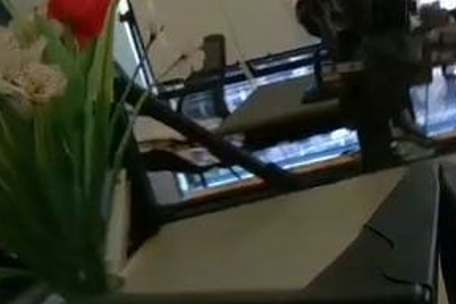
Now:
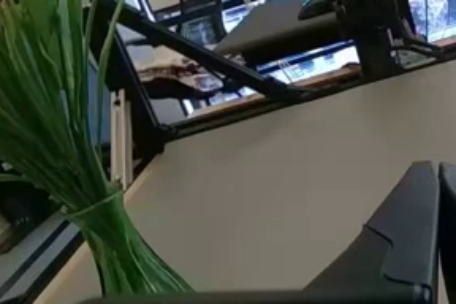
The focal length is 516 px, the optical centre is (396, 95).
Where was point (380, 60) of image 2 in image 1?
[380, 151]
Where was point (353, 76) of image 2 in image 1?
[353, 166]
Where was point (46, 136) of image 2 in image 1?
[57, 229]
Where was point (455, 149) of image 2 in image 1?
hidden
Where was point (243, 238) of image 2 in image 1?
out of view
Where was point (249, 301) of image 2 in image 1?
on the gripper
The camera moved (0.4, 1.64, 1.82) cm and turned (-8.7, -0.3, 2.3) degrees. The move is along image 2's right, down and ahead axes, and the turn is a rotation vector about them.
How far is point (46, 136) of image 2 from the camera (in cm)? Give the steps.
Same point in image 1: (57, 229)
Lens distortion: too large to triangulate
Depth ≈ 28.2 cm
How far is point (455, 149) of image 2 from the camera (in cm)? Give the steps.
Same point in image 1: hidden, so can't triangulate
Depth ≈ 52.2 cm
